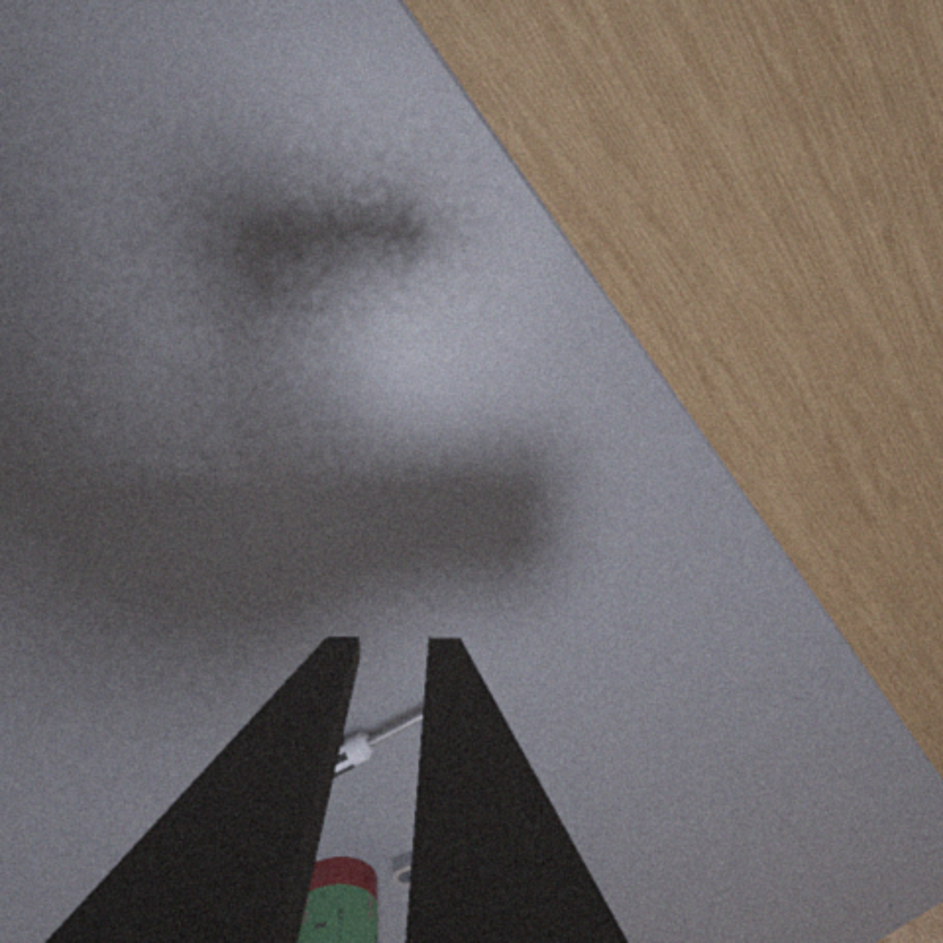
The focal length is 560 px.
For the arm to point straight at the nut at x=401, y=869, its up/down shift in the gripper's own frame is 24.0 cm down.
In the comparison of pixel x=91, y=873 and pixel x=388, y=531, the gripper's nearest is pixel x=388, y=531.
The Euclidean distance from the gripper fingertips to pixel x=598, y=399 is 15.1 cm.
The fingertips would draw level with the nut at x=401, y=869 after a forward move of 11.8 cm.
